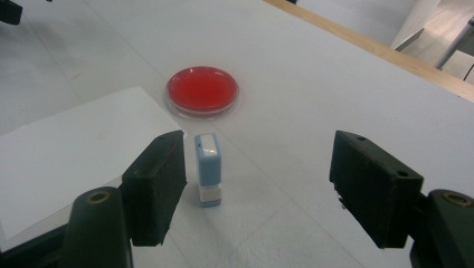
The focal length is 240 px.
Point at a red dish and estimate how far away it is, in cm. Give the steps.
Position in the image: (201, 87)
Opposite edges: (167, 89), (237, 89)
Size in the image = 237 - 167 = 70 px
Actual size: about 7.6 cm
Distance from the camera = focal length * actual size / size in the image = 240 * 7.6 / 70 = 26.1 cm
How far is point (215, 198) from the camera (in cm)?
18.2
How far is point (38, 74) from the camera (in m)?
0.281
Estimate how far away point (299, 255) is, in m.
0.172
